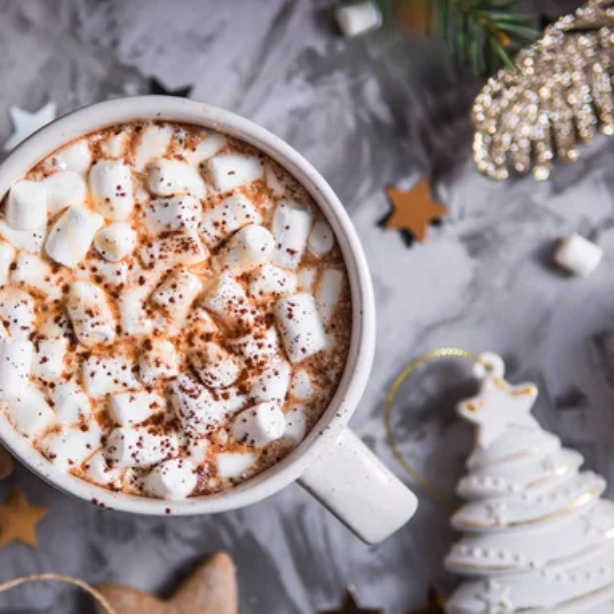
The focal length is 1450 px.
Operator: How big is the marshmallow at (140, 448) along its longest side, in millimeters?
Robot: 18
Operator: The white ceramic mug: how wide, in millimeters?
Robot: 97
Operator: Looking at the picture, what's the actual width of the mug handle, in millimeters?
Robot: 18
Operator: Set the gripper width for the marshmallow at (140, 448): how wide is it, in millimeters?
Robot: 9
Operator: Let me check the distance from the hot chocolate at (162, 310) to the marshmallow at (140, 448). Measure in millimeters.
Robot: 34
Operator: gripper aperture needed for the hot chocolate, in millimeters?
Robot: 91
